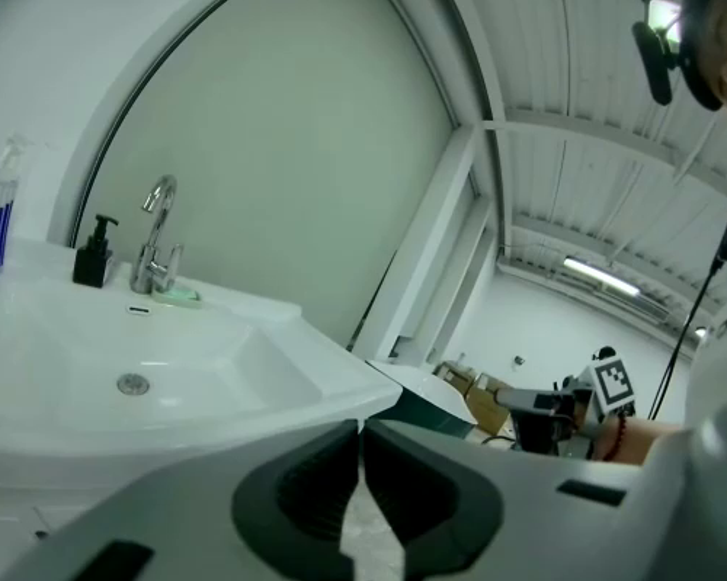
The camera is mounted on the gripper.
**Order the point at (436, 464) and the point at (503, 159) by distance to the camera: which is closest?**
point at (436, 464)

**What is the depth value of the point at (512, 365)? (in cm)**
307

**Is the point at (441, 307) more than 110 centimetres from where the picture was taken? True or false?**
true

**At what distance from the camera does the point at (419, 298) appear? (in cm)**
199

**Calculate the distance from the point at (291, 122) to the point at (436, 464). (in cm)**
97

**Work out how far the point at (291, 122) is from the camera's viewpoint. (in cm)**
69

